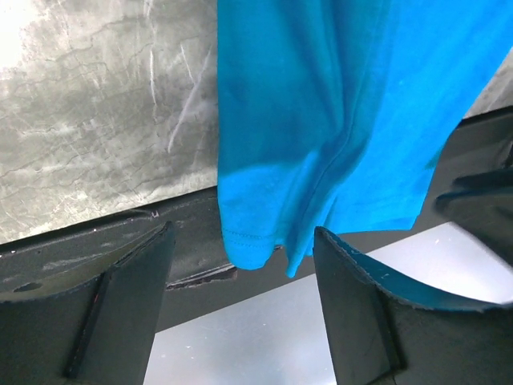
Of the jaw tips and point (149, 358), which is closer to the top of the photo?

The jaw tips.

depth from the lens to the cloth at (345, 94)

6.4 inches.

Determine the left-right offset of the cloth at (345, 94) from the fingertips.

Right: 2.0 inches.

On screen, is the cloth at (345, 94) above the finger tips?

Yes.

